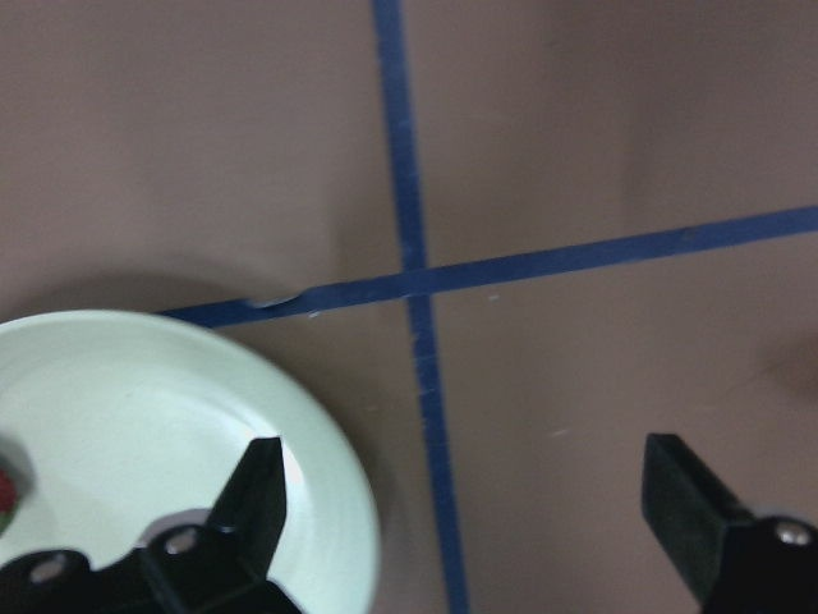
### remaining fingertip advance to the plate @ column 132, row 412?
68 mm

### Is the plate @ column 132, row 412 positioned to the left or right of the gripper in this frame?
Left

